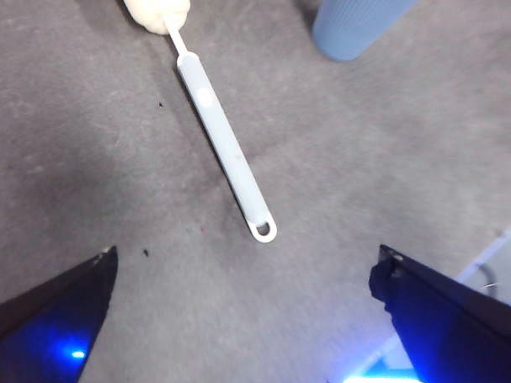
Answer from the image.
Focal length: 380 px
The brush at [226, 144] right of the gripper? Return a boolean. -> False
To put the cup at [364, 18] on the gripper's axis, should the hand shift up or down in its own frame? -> You'd move up.
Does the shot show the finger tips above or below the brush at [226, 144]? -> In the shot, the finger tips are below the brush at [226, 144].
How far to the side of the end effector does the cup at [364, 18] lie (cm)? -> Probably 9.7 cm to the right.
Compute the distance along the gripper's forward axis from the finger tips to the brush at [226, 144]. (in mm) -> Roughly 177 mm ahead of the tips.
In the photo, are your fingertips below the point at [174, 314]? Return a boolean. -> False.
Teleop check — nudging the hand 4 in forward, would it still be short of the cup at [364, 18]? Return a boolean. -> True
